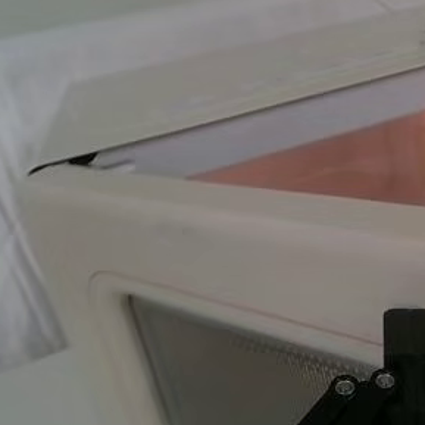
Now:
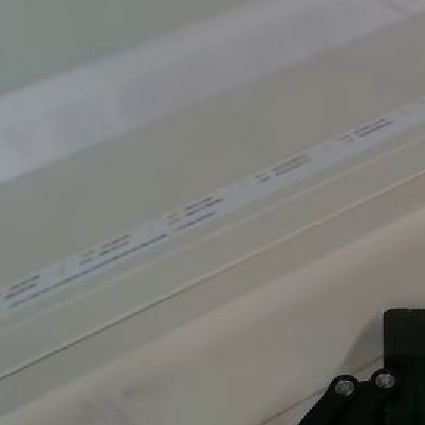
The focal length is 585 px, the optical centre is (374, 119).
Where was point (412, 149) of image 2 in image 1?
[406, 60]
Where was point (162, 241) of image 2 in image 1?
[263, 89]
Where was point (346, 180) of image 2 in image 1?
[370, 69]
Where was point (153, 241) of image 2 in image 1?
[257, 90]
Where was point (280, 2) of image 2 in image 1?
out of view
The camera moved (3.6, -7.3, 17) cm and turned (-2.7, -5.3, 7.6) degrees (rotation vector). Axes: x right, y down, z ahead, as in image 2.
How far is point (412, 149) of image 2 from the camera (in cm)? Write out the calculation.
Same point in image 1: (406, 60)
Lens distortion: small
Corrected for the turn = (406, 60) rotated by (2.7, 5.3, -7.6) degrees = (451, 24)
Shift in y = 24 − 149 = -125 px
Pixels from centre = 24 − 119 = -95 px
Depth = (focal length × move down − pixels from centre × move ahead) ÷ shift = (585 × (-7.3) − (-95) × 17) ÷ (-125) = (-4270.5 − (-1615)) ÷ (-125) = -2655.5 ÷ (-125) = 21.2 cm
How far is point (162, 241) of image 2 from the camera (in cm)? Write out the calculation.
Same point in image 1: (263, 89)
Lens distortion: small
Corrected for the turn = (263, 89) rotated by (2.7, 5.3, -7.6) degrees = (313, 73)
Shift in y = 73 − 241 = -168 px
Pixels from centre = 73 − 119 = -46 px
Depth = (focal length × move down − pixels from centre × move ahead) ÷ shift = (585 × (-7.3) − (-46) × 17) ÷ (-168) = (-4270.5 − (-782)) ÷ (-168) = -3488.5 ÷ (-168) = 20.8 cm
